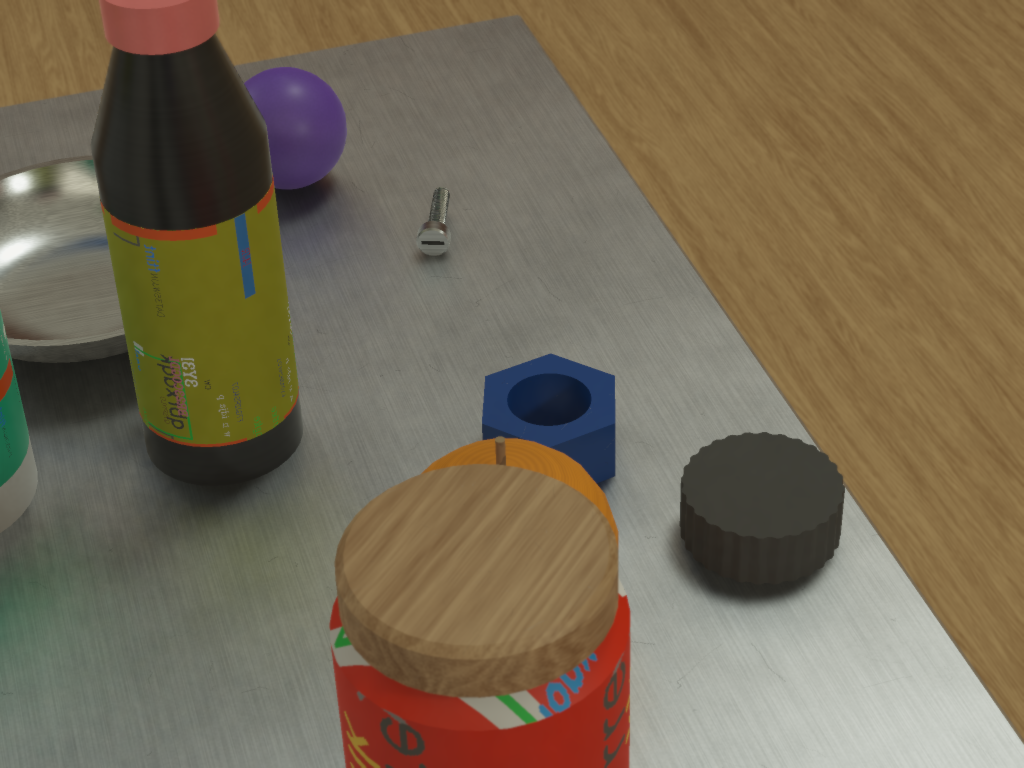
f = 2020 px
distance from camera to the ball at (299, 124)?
0.695 m.
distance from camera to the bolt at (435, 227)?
0.680 m.
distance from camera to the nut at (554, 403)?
0.607 m.
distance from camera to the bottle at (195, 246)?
0.544 m.
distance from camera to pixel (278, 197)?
0.719 m.
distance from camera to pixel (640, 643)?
0.540 m.
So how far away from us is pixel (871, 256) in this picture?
2.027 m.
